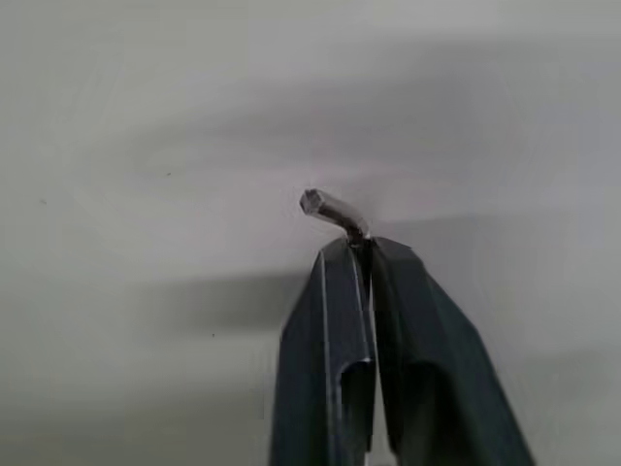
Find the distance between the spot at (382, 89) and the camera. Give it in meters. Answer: 0.108 m
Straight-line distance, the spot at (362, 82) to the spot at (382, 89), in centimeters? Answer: 0.6 cm
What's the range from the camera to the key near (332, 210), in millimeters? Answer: 99 mm
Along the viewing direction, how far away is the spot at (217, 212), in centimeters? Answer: 9.9 cm
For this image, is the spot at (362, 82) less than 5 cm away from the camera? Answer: no
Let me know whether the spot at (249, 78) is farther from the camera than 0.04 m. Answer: yes
